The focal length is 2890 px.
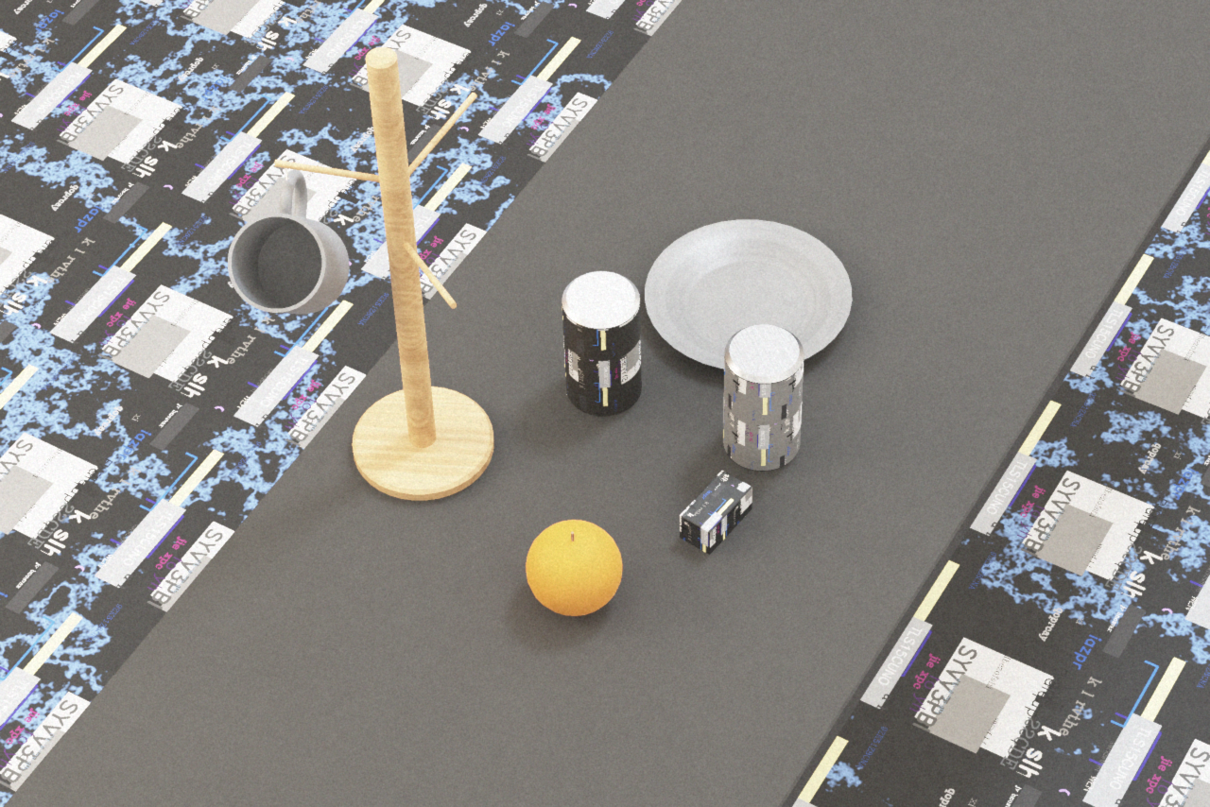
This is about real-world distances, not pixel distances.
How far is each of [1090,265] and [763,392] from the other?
1.325 feet

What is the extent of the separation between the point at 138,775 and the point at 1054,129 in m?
1.068

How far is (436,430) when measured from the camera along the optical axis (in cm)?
249.3

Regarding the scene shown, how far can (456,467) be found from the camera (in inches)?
97.09

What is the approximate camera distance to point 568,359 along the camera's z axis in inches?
97.70

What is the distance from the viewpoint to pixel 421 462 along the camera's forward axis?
2470mm

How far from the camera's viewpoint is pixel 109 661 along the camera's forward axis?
318.0 cm

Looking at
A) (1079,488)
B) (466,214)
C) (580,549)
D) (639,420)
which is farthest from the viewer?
(466,214)

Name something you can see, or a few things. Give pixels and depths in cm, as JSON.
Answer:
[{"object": "plate", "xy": [746, 287], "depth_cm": 260.9}, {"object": "mug", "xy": [288, 257], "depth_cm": 234.1}]

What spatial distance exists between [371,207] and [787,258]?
1.111 m

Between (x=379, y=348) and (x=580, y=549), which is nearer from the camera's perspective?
(x=580, y=549)

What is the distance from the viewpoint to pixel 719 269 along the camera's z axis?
2.624 m

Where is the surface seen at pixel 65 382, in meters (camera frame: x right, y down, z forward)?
(-0.643, -0.025, 3.450)

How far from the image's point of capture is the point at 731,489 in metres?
2.421

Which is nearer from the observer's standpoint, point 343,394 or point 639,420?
point 639,420

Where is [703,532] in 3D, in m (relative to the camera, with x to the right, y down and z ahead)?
(0.082, 0.107, 2.398)

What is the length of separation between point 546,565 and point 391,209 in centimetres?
31.5

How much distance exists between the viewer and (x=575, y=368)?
2478 millimetres
